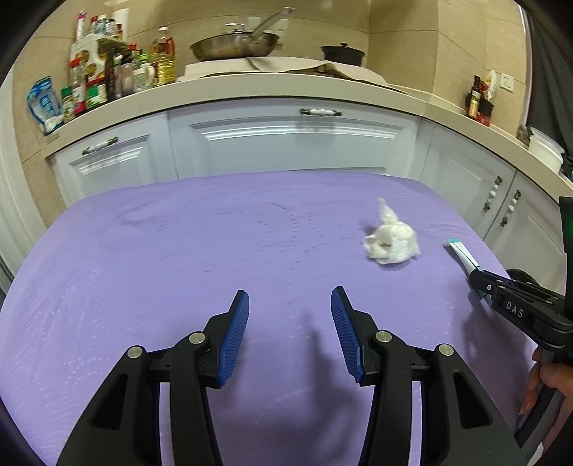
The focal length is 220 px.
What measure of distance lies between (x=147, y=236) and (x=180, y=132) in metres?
0.363

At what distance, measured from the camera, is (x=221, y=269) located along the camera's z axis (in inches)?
7.78

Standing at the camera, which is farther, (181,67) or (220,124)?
(181,67)

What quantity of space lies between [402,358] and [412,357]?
0.034ft

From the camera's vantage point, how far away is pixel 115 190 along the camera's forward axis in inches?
12.42

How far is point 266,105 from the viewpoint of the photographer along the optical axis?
0.471m

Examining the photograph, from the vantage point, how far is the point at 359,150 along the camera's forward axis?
63.3cm

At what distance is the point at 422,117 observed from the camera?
23.40 inches

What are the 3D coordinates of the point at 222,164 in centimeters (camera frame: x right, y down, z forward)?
(-18.1, -20.6, 54.6)

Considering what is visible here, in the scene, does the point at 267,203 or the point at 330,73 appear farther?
the point at 330,73

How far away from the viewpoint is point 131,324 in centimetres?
14.2

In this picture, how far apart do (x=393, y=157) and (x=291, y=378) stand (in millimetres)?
782

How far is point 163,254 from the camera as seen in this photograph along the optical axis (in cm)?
20.7

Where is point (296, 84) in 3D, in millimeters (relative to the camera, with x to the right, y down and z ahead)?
(17, -385, 440)

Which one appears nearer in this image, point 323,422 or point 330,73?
point 323,422

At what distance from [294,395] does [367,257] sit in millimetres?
152

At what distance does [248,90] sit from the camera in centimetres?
42.2

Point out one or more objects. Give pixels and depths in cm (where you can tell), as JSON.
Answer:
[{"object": "tissue", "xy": [392, 242], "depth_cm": 19.8}, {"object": "black pot", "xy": [342, 54]}, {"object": "tube", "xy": [463, 255], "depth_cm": 20.0}, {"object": "pan", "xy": [234, 45]}]
